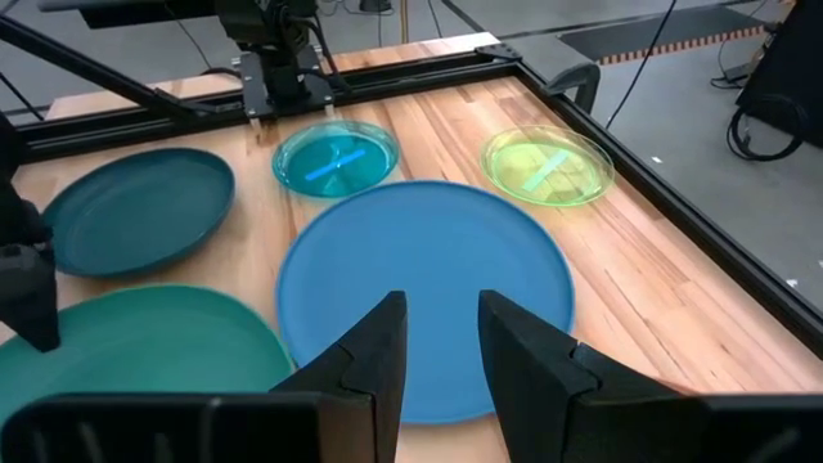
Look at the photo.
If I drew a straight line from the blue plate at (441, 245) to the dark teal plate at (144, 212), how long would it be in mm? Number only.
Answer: 330
